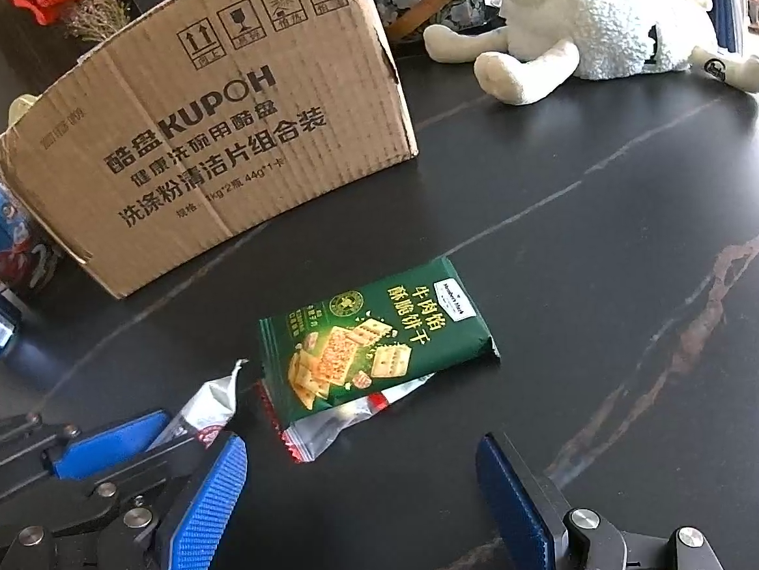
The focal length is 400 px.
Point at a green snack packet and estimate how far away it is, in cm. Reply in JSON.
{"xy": [396, 329], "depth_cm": 14.8}
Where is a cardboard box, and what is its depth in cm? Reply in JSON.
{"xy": [251, 94], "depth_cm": 17.7}
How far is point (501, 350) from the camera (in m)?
0.15
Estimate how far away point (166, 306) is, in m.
0.23
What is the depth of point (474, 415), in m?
0.14
